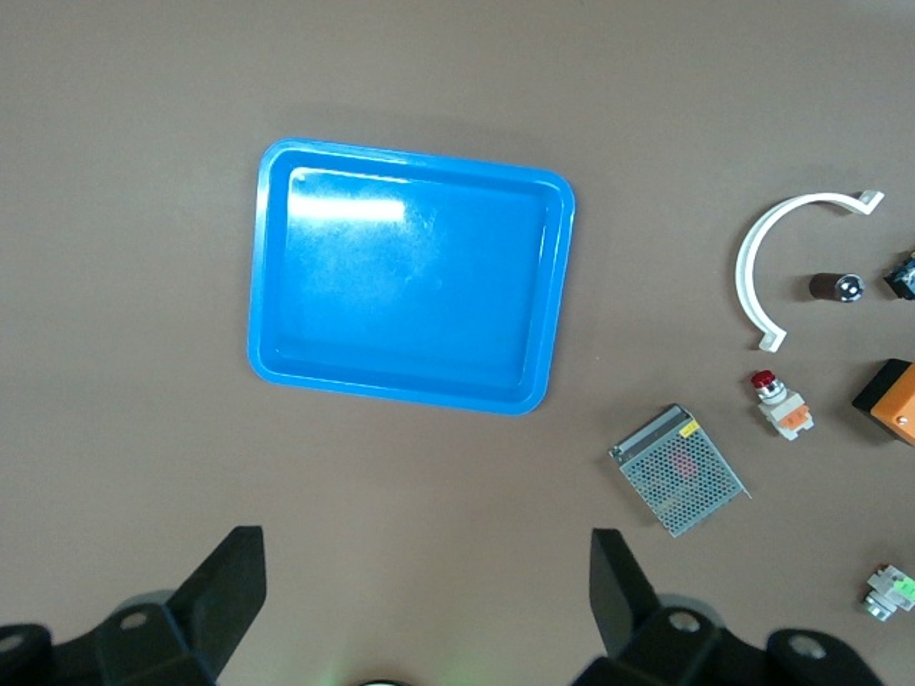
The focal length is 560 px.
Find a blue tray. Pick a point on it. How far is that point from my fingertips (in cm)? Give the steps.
Where the fingertips would meet: at (427, 558), depth ≈ 16.4 cm
Blue tray: at (408, 277), depth ≈ 62.2 cm
Forward = object depth - fingertip depth = 62.2 - 16.4 = 45.8 cm
Right of the fingertips ≈ -5.0 cm
Down from the fingertips ≈ -14.2 cm
Distance = sqrt(forward^2 + right^2 + down^2) = sqrt(45.8^2 + (-5.0)^2 + (-14.2)^2) = 48.2 cm
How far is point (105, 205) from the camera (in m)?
0.614
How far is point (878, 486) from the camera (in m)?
0.655
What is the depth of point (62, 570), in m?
0.692
